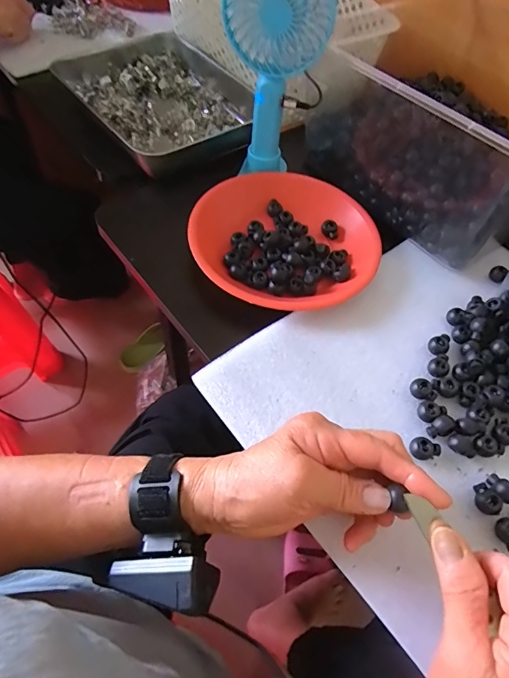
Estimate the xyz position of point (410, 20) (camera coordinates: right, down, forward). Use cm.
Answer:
(20.4, -41.7, 55.0)

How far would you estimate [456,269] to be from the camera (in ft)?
1.465

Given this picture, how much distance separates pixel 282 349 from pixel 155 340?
0.886 metres

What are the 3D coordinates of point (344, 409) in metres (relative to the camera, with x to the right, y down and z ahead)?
(0.075, 0.059, 0.352)

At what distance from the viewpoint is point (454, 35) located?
556mm

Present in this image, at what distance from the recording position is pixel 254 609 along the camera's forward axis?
87.1 cm

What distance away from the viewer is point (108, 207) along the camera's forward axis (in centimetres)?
49.5

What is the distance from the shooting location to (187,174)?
1.721 feet

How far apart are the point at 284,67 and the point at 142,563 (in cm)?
45.8

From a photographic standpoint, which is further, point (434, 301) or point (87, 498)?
point (434, 301)

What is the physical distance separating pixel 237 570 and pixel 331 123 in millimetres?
900

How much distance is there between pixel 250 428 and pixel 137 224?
33.6 centimetres

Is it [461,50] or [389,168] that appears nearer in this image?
[389,168]

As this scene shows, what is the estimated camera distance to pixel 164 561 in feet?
0.893

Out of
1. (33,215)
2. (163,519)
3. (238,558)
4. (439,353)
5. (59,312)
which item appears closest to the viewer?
(163,519)

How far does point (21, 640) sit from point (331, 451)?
0.197 meters

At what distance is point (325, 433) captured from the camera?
26.9cm

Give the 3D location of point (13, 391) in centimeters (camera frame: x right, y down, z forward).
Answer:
(-57.8, 12.7, 100.8)

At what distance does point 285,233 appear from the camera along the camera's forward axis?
454mm

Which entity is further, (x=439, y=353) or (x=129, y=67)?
(x=129, y=67)

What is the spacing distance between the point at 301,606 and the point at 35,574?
634 millimetres

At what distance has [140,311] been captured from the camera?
1.176m

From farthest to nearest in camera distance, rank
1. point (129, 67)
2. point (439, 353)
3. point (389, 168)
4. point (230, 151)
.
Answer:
point (129, 67) > point (230, 151) > point (389, 168) > point (439, 353)
